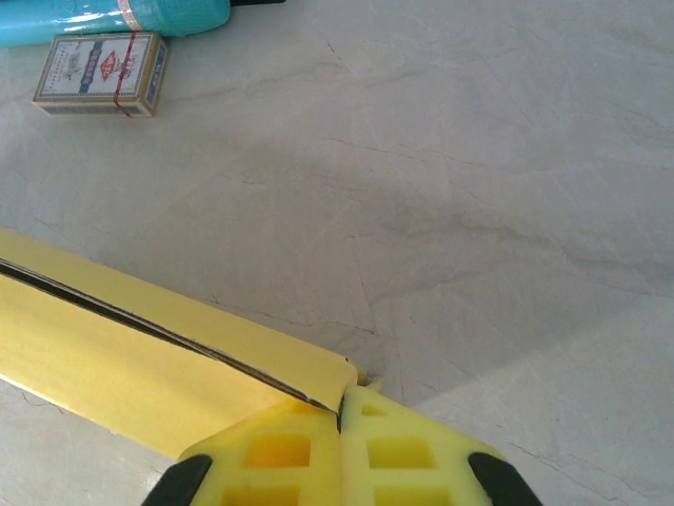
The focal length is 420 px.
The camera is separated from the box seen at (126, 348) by 100 millimeters.
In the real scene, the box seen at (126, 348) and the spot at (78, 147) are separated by 267 millimeters, point to point.
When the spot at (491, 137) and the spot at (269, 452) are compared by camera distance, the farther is the spot at (491, 137).
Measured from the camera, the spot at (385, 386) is 225 millimeters away.
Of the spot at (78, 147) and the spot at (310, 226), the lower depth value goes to the spot at (310, 226).
